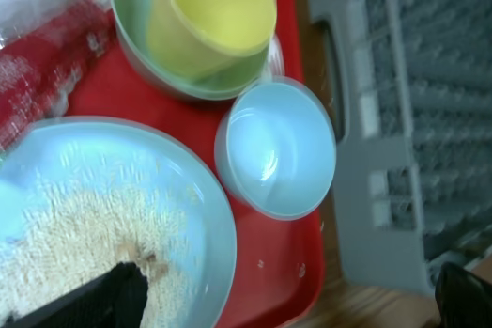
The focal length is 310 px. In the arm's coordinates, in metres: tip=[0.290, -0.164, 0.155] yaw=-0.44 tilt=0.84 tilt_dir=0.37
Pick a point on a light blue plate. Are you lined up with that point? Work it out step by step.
Light blue plate: at (99, 153)
Where the gripper would land if lowered vertically: (153, 234)
Offset right in the picture ≈ -0.039 m
Offset up in the picture ≈ 0.057 m
Picture right, in the arm's axes = (cos(yaw), sin(yaw)) = (cos(-0.44), sin(-0.44)) = (0.905, -0.426)
Picture up, in the arm's axes = (-sin(yaw), cos(yaw)) = (0.426, 0.905)
Move = offset right * picture right + offset up * picture up = -0.039 * (0.905, -0.426) + 0.057 * (0.426, 0.905) = (-0.011, 0.068) m
Goal = tip + move = (0.290, -0.164) + (-0.011, 0.068) = (0.279, -0.096) m
Length of the move = sqrt((-0.011)^2 + 0.068^2) = 0.069 m
Lined up (within 0.02 m)? 0.069 >= 0.02, so no
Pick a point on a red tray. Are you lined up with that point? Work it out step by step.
Red tray: at (279, 273)
Where the gripper would land if lowered vertically: (153, 234)
Offset right in the picture ≈ 0.122 m
Offset up in the picture ≈ -0.044 m
Picture right, in the arm's axes = (cos(yaw), sin(yaw)) = (cos(-0.44), sin(-0.44)) = (0.905, -0.426)
Picture up, in the arm's axes = (-sin(yaw), cos(yaw)) = (0.426, 0.905)
Move = offset right * picture right + offset up * picture up = 0.122 * (0.905, -0.426) + (-0.044) * (0.426, 0.905) = (0.092, -0.092) m
Goal = tip + move = (0.290, -0.164) + (0.092, -0.092) = (0.382, -0.256) m
Length of the move = sqrt(0.092^2 + (-0.092)^2) = 0.130 m
Lined up (within 0.02 m)? 0.130 >= 0.02, so no
